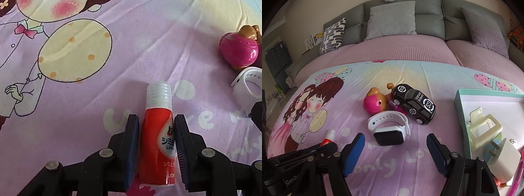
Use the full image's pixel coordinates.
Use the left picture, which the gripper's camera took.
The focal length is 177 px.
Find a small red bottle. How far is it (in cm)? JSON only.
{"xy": [156, 145], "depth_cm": 10.2}
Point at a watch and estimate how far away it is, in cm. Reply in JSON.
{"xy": [256, 82], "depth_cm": 17.3}
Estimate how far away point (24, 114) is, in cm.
10.2
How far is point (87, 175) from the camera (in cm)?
6.2
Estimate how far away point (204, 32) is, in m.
0.18
